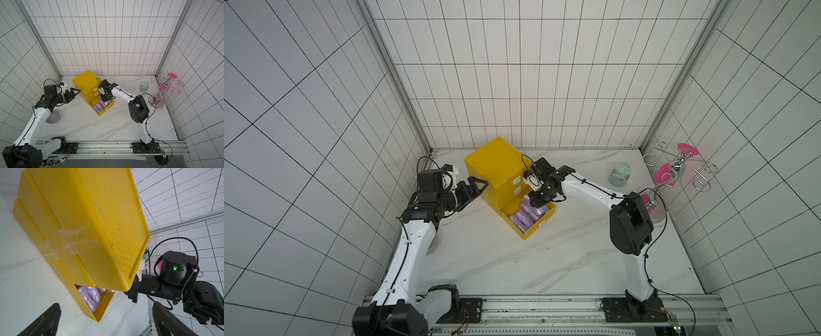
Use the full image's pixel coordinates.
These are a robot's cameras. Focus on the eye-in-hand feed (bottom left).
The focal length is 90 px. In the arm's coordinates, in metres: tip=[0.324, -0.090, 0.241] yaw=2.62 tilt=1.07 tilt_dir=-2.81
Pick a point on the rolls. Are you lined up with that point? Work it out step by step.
Rolls: pixel (96, 296)
Spot straight below the gripper: (35, 289)
Offset right in the image ≈ 0.175 m
Offset up in the image ≈ -0.033 m
Image right, in the arm's axes = (cos(yaw), sin(yaw)) = (cos(2.62), sin(2.62)) = (-0.867, 0.498)
Image up, in the arm's axes = (-sin(yaw), cos(yaw)) = (-0.498, -0.867)
Move = offset right · image right + offset up · image up = 0.175 · (-0.867, 0.498) + (-0.033) · (-0.498, -0.867) = (-0.135, 0.116) m
Target = tip + move = (0.324, -0.090) + (-0.135, 0.116) = (0.189, 0.026) m
Length of the move = √((-0.135)² + 0.116²) = 0.178 m
Lined up (within 0.02 m)? 0.178 ≥ 0.02, so no
